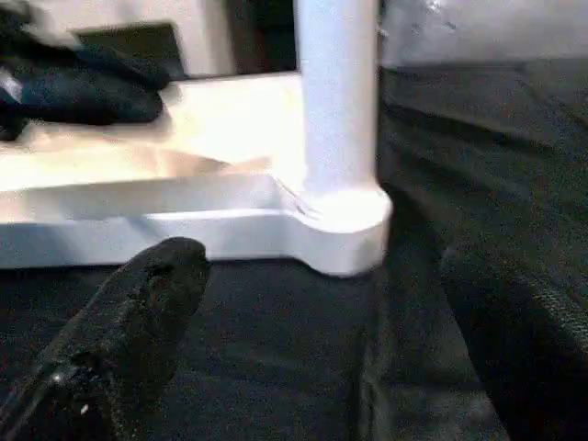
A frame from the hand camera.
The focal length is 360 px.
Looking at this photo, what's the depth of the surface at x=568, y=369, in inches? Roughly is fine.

2 inches

